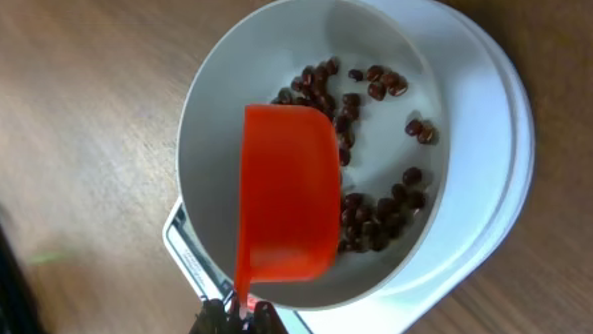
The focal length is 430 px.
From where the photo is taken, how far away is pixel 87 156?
1.268 ft

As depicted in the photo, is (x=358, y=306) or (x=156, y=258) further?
(x=156, y=258)

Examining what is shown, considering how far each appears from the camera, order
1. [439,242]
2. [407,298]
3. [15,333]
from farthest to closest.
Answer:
1. [15,333]
2. [407,298]
3. [439,242]

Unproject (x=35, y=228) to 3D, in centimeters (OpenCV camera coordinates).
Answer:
(-28.3, 6.7, 43.7)

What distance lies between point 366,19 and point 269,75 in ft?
0.210

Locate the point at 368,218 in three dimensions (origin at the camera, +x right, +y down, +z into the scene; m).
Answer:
(0.031, 0.022, 0.191)

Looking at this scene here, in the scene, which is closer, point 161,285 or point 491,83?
point 491,83

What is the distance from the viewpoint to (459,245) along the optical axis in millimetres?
180

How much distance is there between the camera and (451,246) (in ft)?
0.596

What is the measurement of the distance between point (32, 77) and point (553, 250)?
0.493 meters

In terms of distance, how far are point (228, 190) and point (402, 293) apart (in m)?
0.094

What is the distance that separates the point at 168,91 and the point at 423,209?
0.225 metres

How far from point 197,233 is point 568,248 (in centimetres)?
15.8

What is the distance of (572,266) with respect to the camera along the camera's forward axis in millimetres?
194

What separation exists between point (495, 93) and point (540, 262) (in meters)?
0.080

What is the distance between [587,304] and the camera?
0.627 ft

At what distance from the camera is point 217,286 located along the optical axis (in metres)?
0.274

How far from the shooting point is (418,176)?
0.180 m

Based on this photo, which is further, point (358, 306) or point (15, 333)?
point (15, 333)

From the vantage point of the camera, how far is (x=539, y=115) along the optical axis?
20.1 centimetres

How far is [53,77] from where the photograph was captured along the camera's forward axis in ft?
1.388

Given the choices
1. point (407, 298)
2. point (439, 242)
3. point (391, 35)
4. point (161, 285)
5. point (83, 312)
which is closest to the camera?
point (391, 35)

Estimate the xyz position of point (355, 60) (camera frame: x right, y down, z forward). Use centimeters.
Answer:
(2.6, -4.8, 19.8)
